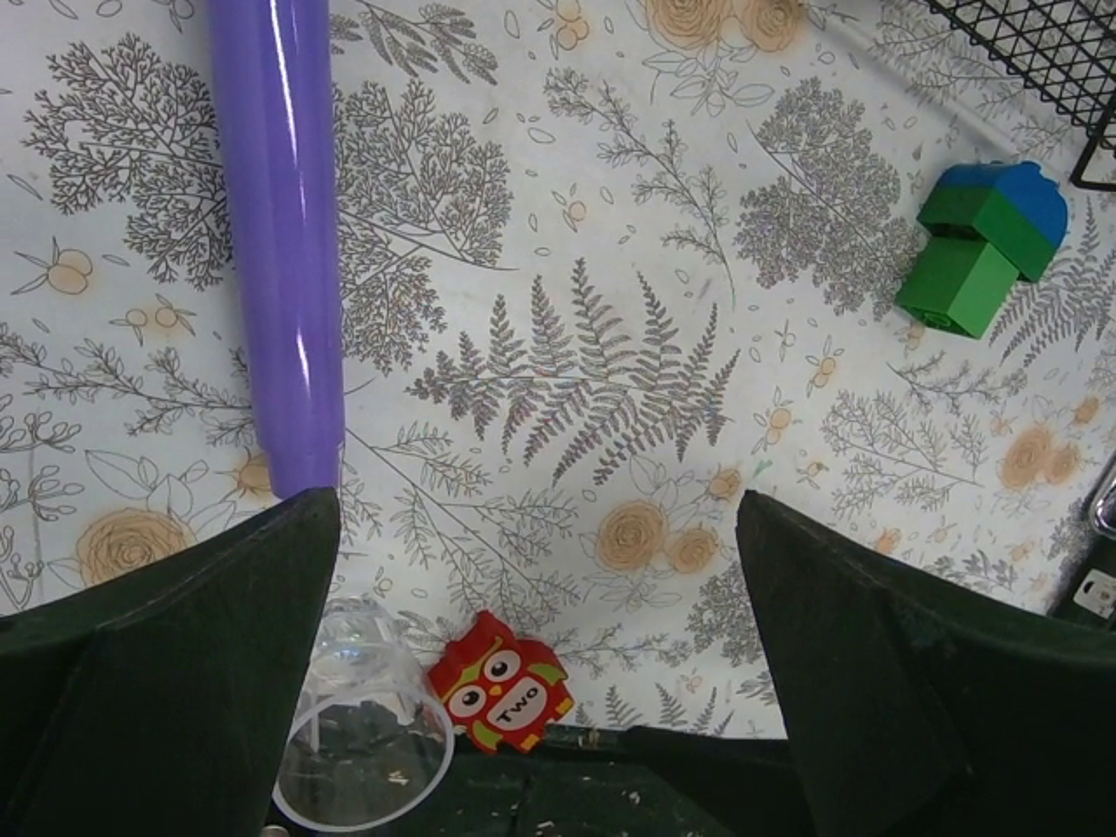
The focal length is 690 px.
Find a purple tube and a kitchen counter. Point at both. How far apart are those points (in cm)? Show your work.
Purple tube: pixel (276, 244), depth ≈ 21.1 cm
Kitchen counter: pixel (576, 349), depth ≈ 29.6 cm
Difference across the image ≈ 9.9 cm
Depth difference = 29.6 - 21.1 = 8.5 cm
Total distance = √(difference across the image² + depth difference²) = √(9.9² + 8.5²) = 13.0 cm
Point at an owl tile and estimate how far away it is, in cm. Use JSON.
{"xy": [501, 684], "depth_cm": 31.9}
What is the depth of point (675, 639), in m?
0.376
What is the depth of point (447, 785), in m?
0.358
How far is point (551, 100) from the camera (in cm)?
25.7
